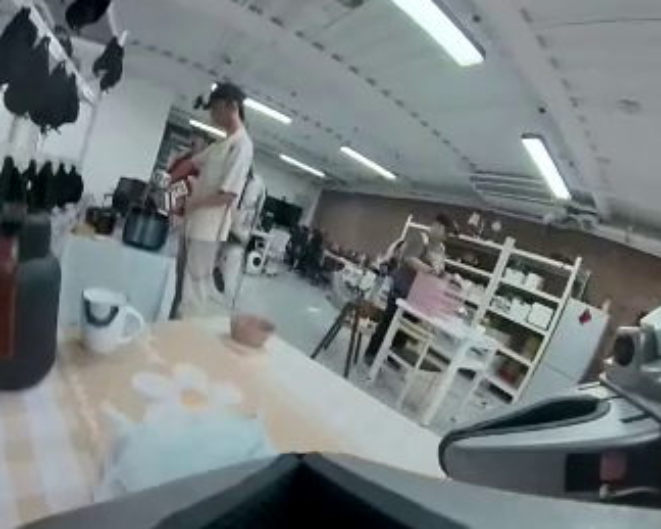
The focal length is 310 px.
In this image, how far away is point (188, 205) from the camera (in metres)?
1.658

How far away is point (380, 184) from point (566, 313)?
3.906m

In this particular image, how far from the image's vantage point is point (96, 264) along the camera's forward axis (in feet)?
4.478

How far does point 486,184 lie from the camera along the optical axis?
14.327 ft

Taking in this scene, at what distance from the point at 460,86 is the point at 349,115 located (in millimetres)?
1923

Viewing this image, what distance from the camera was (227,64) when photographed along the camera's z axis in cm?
377.0

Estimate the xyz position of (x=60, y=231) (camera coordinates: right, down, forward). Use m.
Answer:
(-1.411, -0.212, 1.272)

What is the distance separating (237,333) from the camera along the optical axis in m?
0.665

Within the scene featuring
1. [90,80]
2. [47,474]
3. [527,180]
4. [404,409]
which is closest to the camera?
[47,474]

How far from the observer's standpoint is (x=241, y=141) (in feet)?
5.338

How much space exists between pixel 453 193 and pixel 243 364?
540.0 centimetres

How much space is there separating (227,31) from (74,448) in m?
4.010

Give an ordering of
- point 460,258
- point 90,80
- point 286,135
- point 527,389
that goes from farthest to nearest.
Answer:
1. point 286,135
2. point 460,258
3. point 527,389
4. point 90,80

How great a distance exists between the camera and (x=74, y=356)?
1.219ft

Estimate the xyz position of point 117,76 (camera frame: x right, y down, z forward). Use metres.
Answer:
(-1.393, -1.328, 1.655)

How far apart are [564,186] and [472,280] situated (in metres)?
1.867

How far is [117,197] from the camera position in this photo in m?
4.310

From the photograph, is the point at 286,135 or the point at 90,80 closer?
the point at 90,80

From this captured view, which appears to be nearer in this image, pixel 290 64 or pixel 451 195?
pixel 290 64

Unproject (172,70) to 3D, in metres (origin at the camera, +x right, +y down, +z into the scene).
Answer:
(-2.390, -3.145, 4.123)

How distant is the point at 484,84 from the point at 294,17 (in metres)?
1.846

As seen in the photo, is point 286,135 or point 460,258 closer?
point 460,258

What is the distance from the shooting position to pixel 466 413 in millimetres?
2680
